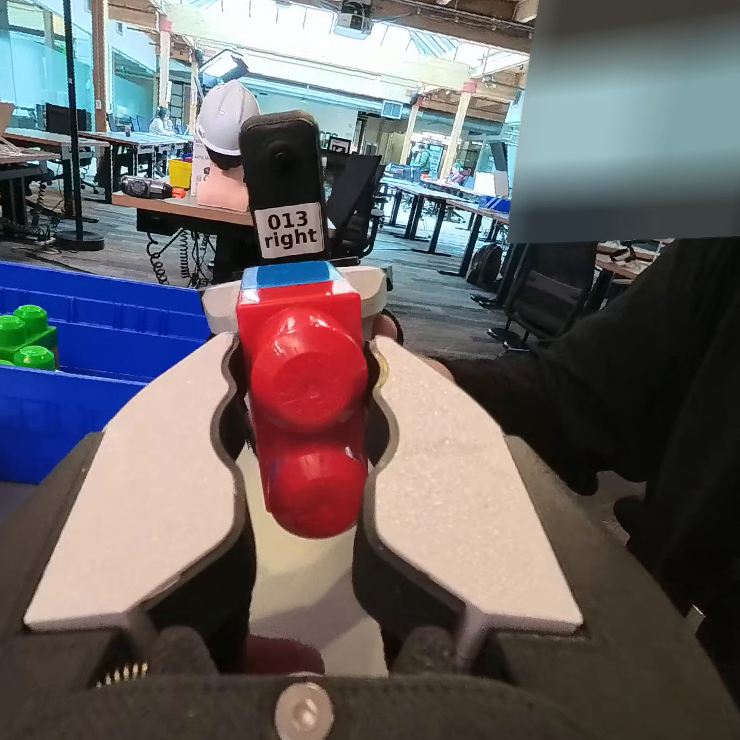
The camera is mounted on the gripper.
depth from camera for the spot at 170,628 61 mm
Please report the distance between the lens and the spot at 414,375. 111 mm
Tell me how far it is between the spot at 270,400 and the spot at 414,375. 34 mm
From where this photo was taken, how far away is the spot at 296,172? 272 mm
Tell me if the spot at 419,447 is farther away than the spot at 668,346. No
